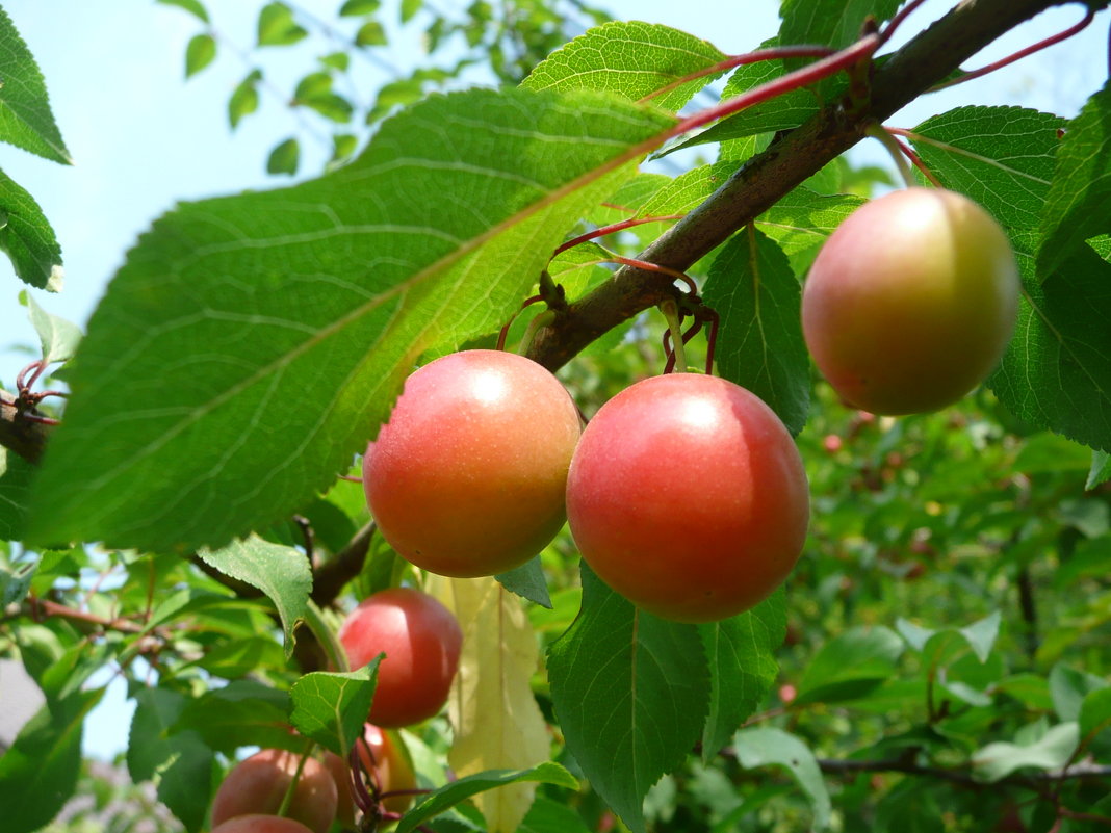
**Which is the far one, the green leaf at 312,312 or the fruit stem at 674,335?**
fruit stem

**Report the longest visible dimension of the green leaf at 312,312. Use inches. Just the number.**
2.9

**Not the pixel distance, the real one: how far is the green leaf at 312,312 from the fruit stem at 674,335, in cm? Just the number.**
5.5

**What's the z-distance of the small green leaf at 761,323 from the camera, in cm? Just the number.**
19.1

